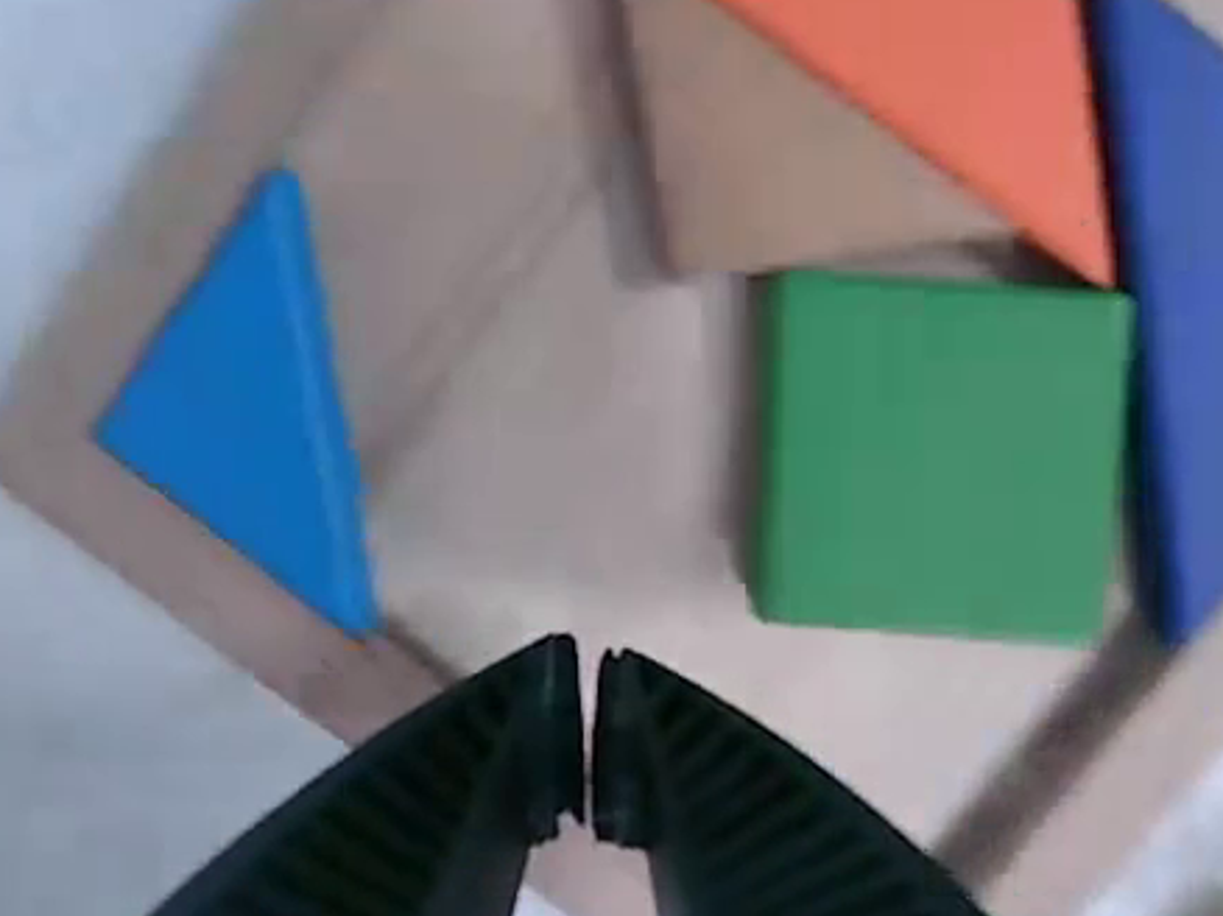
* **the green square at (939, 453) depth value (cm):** 13
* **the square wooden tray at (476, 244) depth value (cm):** 13
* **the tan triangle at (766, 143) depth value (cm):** 12
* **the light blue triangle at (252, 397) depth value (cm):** 13
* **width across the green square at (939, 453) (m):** 0.04
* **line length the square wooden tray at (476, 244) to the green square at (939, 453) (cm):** 5
